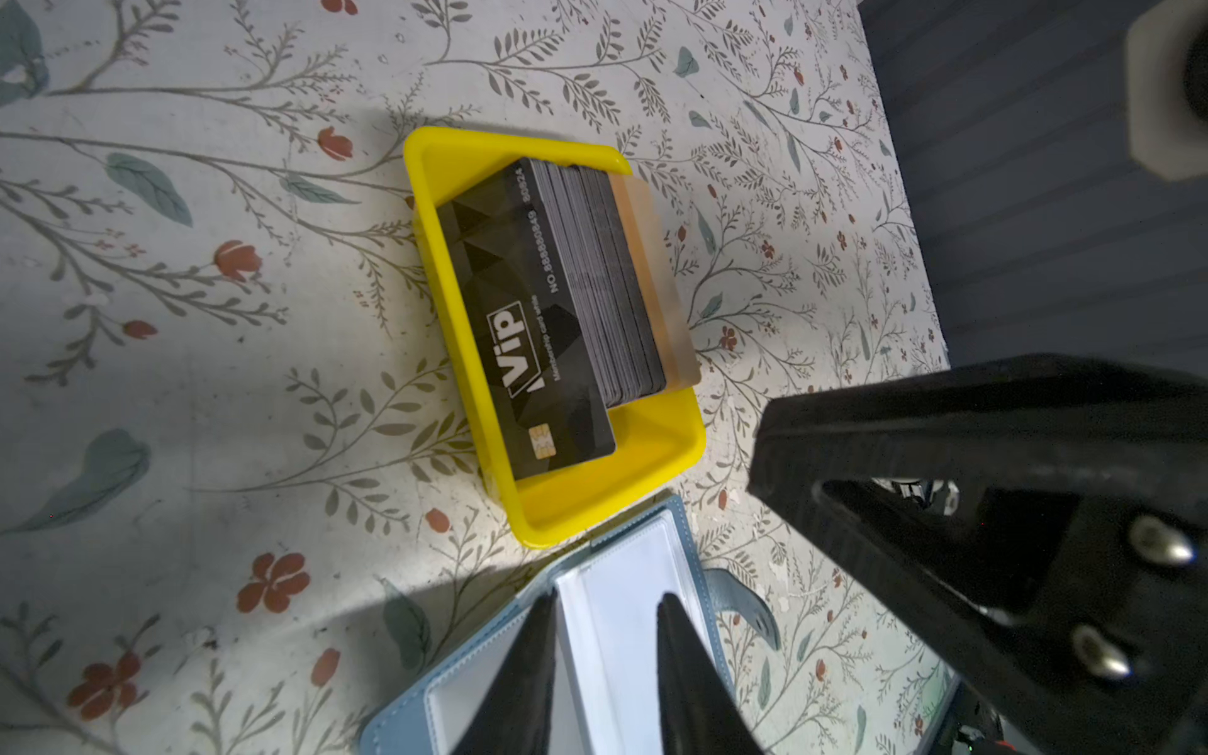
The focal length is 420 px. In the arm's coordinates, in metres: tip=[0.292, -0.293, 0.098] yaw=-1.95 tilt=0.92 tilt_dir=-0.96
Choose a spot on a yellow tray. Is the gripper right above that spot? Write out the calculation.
Yellow tray: pixel (588, 511)
Spot straight below the gripper: (476, 570)
Offset right in the image ≈ 0.023 m
Offset up in the image ≈ 0.020 m
Image right, in the arm's axes = (cos(yaw), sin(yaw)) = (cos(-1.95), sin(-1.95)) = (-0.370, -0.929)
Image up, in the arm's axes = (-sin(yaw), cos(yaw)) = (0.929, -0.370)
Move = offset right * image right + offset up * image up = 0.023 * (-0.370, -0.929) + 0.020 * (0.929, -0.370) = (0.010, -0.029) m
Goal = tip + move = (0.292, -0.293) + (0.010, -0.029) = (0.302, -0.322) m
Length of the move = sqrt(0.010^2 + (-0.029)^2) = 0.031 m
Lined up (within 0.02 m)? 0.031 >= 0.02, so no
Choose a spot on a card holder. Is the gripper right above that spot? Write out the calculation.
Card holder: pixel (615, 568)
Spot straight below the gripper: (476, 570)
Offset right in the image ≈ 0.059 m
Offset up in the image ≈ -0.003 m
Image right, in the arm's axes = (cos(yaw), sin(yaw)) = (cos(-1.95), sin(-1.95)) = (-0.370, -0.929)
Image up, in the arm's axes = (-sin(yaw), cos(yaw)) = (0.929, -0.370)
Move = offset right * image right + offset up * image up = 0.059 * (-0.370, -0.929) + (-0.003) * (0.929, -0.370) = (-0.025, -0.054) m
Goal = tip + move = (0.292, -0.293) + (-0.025, -0.054) = (0.267, -0.347) m
Length of the move = sqrt((-0.025)^2 + (-0.054)^2) = 0.060 m
Lined up (within 0.02 m)? 0.060 >= 0.02, so no
